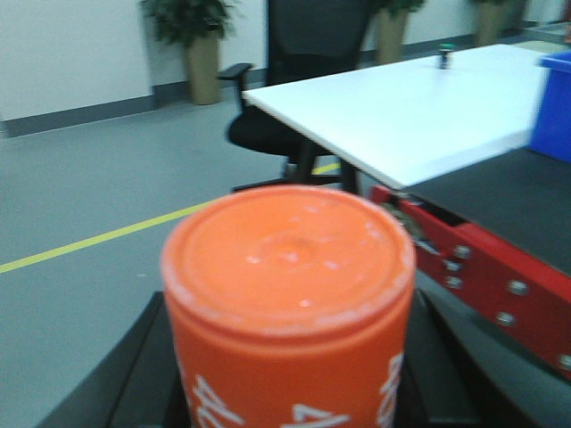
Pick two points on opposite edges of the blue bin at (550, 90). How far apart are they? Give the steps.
Real span ≈ 18.1 cm
Opposite edges: (550, 54), (550, 156)
Apparent span = 156 − 54 = 102 px
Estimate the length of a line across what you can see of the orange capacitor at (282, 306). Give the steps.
Real span ≈ 4.3 cm
Opposite edges: (167, 306), (409, 306)
Apparent span = 409 − 167 = 242 px
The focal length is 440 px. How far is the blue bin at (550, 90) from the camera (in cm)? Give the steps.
Depth = focal length × real span ÷ apparent span = 440 × 18.1 ÷ 102 = 78.1 cm
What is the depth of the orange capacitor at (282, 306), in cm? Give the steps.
Depth = focal length × real span ÷ apparent span = 440 × 4.3 ÷ 242 = 7.8 cm
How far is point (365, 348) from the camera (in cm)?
7.2
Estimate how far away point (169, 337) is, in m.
0.111
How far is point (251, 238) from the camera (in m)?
0.088
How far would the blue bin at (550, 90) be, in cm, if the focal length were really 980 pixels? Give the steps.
Depth = focal length × real span ÷ apparent span = 980 × 18.1 ÷ 102 = 173.9 cm
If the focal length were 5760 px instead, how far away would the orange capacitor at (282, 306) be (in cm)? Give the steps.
Depth = focal length × real span ÷ apparent span = 5760 × 4.3 ÷ 242 = 102.3 cm
